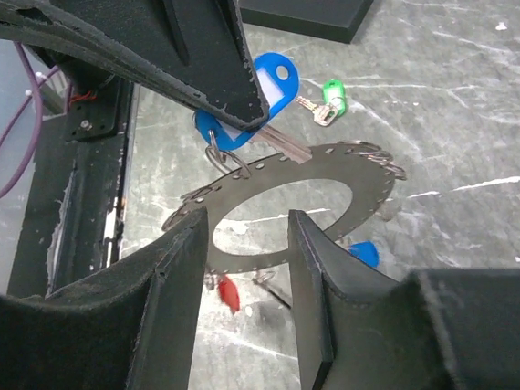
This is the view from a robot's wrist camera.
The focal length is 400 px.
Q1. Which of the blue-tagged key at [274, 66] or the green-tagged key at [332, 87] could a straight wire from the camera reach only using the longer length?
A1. the green-tagged key

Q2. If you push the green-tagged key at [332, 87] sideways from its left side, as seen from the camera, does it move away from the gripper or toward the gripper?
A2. away from the gripper

